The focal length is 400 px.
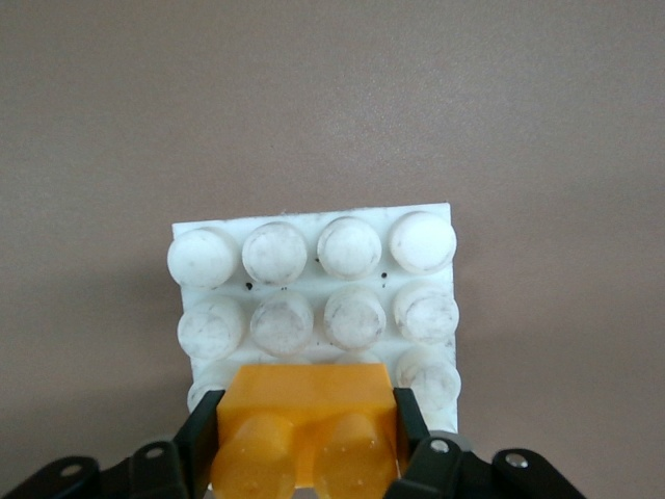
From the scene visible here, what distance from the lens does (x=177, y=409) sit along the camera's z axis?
0.203 meters

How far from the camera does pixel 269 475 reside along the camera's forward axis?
123 millimetres

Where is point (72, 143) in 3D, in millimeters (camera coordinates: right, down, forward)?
(-121, -51, 183)

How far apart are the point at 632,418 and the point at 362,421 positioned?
16.0 cm

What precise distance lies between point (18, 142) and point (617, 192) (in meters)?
0.279

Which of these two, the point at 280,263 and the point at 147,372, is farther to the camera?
the point at 147,372

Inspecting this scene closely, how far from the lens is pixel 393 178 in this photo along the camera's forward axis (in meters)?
0.186

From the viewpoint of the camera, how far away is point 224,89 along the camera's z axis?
180 millimetres

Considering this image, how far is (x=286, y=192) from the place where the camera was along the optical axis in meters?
0.187

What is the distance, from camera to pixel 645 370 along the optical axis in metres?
0.200

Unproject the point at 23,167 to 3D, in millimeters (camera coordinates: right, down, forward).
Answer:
(-145, -40, 185)

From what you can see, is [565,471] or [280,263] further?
[565,471]

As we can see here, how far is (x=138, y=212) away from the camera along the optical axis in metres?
0.188

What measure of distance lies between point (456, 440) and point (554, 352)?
0.230 feet

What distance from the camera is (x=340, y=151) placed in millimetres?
184

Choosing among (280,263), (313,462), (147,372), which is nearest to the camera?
(313,462)

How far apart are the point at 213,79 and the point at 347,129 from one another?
64 mm

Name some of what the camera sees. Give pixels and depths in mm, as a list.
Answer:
- yellow block (308,411): 140 mm
